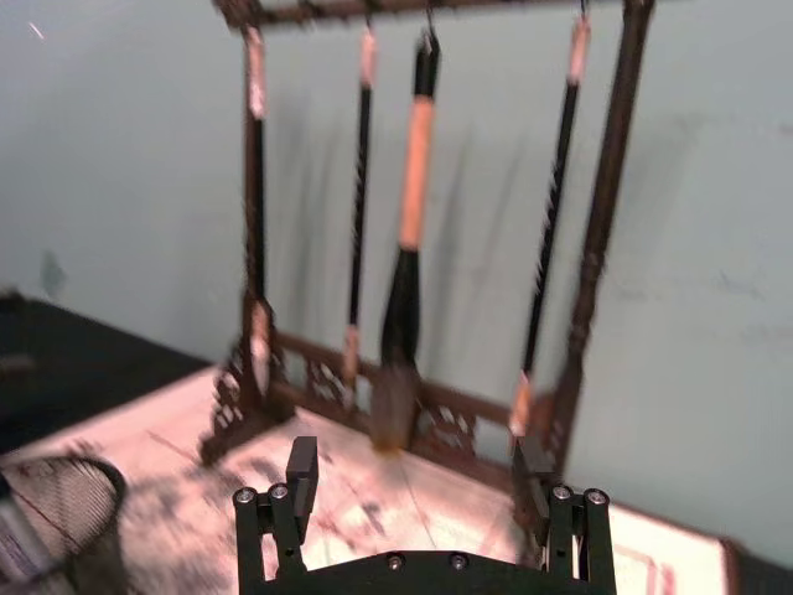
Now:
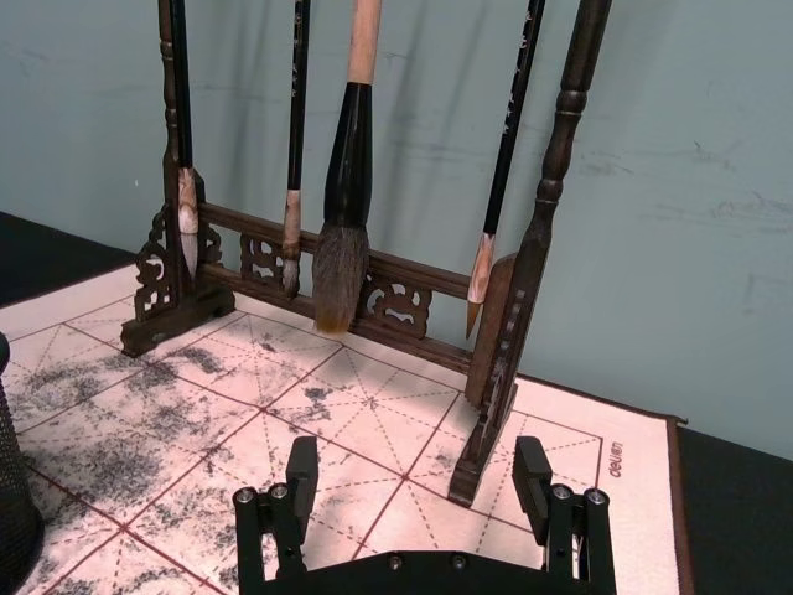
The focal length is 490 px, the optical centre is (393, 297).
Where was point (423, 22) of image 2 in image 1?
[464, 171]
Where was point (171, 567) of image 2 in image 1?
out of view
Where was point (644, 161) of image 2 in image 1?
[675, 289]
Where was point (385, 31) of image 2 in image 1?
[431, 177]
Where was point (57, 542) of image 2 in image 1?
out of view
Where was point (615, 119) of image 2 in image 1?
[643, 252]
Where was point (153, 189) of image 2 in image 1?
[227, 304]
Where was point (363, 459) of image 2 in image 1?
hidden
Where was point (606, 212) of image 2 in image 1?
[642, 335]
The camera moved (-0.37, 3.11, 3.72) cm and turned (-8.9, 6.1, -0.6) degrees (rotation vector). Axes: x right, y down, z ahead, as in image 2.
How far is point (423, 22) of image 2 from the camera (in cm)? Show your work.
Match in image 1: (464, 171)
Lens distortion: small
Corrected for the turn = (464, 171) rotated by (8.9, -6.1, 0.6) degrees = (415, 88)
Parallax in y = 88 - 22 = 66 px
Pixels from centre = 88 - 297 = -209 px
Depth = (focal length * move down - pixels from centre * move ahead) / parallax = (490 * 3.11 - (-209) * 3.72) / 66 = (1523.9 - (-777.48)) / 66 = 2301.38 / 66 = 34.9 cm
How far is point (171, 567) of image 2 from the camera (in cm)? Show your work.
Match in image 1: out of view, so can't triangulate
Estimated depth ~ 21.3 cm
